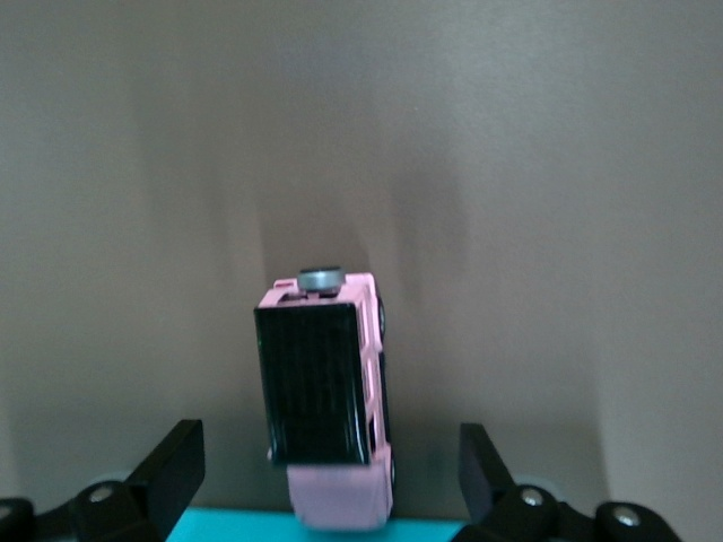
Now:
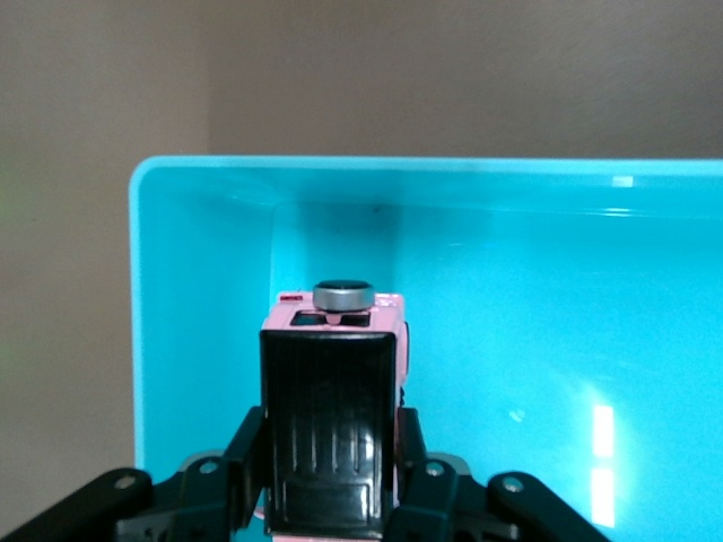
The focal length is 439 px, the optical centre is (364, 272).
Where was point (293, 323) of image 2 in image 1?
moved
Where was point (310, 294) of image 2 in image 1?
moved
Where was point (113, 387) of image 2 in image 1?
out of view
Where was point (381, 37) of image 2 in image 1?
[173, 365]
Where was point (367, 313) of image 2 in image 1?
moved
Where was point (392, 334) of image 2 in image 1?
moved
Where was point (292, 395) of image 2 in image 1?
moved
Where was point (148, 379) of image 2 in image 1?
out of view
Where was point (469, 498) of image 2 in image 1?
on the gripper
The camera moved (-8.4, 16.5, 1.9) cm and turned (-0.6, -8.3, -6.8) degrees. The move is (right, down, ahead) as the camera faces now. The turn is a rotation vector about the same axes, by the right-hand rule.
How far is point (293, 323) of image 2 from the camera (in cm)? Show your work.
Same point in image 1: it moved, so can't triangulate
Depth ≈ 13.6 cm
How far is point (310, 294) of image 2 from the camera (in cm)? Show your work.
Same point in image 1: it moved, so can't triangulate
Depth ≈ 15.7 cm
